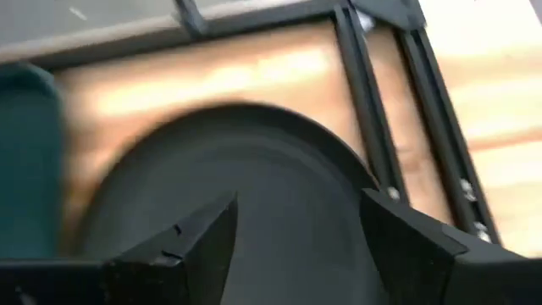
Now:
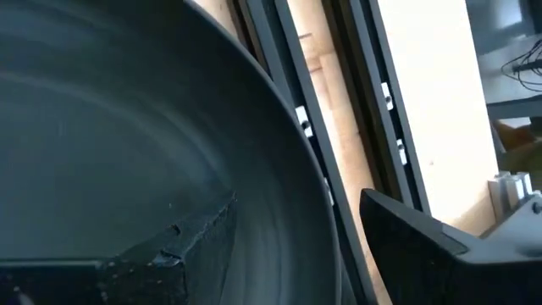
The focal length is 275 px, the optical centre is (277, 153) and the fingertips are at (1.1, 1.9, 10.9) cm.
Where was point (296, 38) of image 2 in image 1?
[394, 150]
